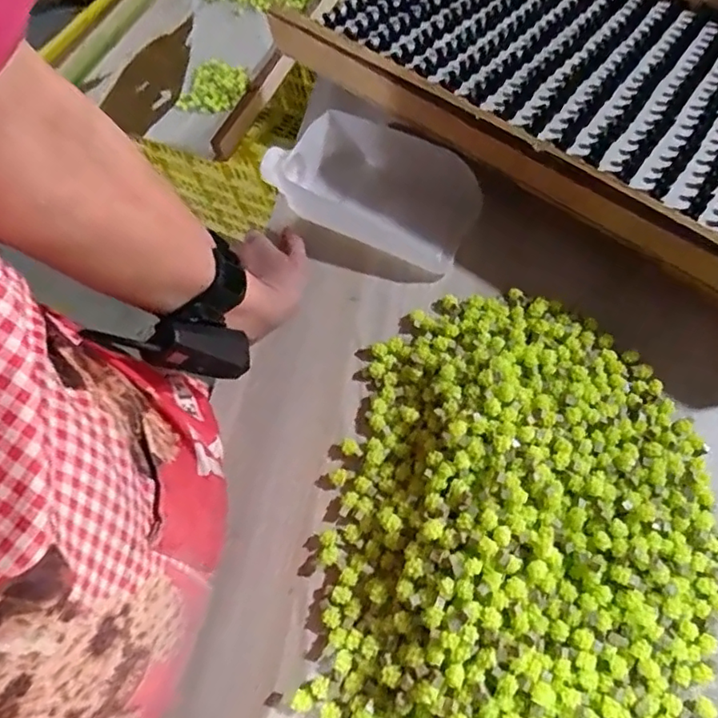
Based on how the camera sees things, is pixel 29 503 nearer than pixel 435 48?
Yes

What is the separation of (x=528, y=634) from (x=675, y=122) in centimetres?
48.0

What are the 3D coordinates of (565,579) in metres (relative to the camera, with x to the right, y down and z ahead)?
(0.151, 0.160, 0.394)

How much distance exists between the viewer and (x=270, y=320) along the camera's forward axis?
478 mm

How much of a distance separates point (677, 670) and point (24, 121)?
0.491 m

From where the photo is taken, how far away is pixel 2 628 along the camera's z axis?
0.794ft

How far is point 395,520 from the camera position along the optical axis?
418mm

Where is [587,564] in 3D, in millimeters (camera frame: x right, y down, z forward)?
(166, 148, 389)

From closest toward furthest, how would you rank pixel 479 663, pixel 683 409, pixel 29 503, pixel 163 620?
pixel 29 503, pixel 163 620, pixel 479 663, pixel 683 409

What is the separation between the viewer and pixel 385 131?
0.536 meters

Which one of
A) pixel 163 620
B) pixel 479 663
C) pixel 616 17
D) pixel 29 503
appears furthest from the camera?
pixel 616 17

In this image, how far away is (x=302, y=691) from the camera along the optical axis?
0.395m

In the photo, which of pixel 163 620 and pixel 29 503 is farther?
pixel 163 620

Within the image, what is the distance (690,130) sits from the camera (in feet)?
1.649

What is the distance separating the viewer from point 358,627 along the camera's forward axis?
404 millimetres

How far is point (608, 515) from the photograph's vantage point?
1.303 feet

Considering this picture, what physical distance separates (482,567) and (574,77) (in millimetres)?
483

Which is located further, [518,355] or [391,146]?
[391,146]

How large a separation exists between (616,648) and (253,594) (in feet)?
0.861

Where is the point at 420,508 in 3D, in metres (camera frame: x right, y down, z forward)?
(0.047, 0.109, 0.412)

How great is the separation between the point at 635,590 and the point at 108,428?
355 mm

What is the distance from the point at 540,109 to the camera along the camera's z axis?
20.89 inches

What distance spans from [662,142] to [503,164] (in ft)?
0.540
